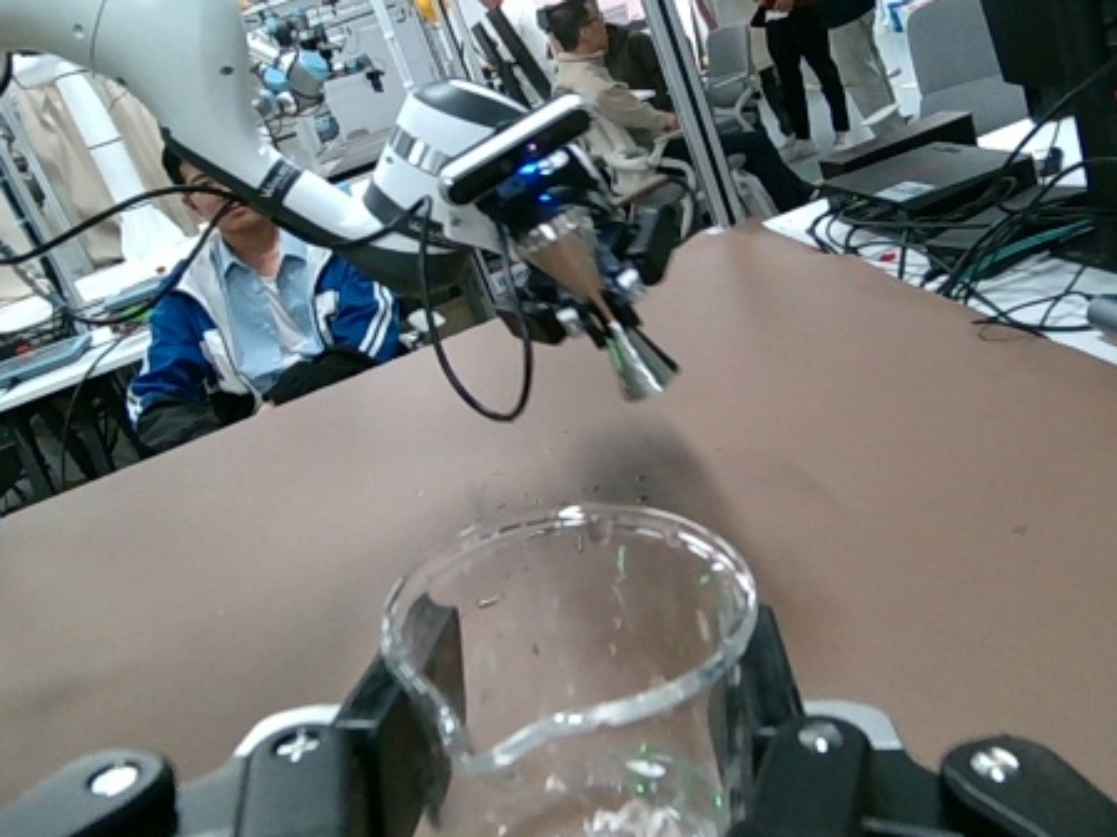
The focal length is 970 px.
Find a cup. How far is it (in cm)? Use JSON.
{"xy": [584, 726], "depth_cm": 11.6}
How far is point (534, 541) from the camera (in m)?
0.151
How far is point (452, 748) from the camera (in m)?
0.124
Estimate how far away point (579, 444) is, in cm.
91.1
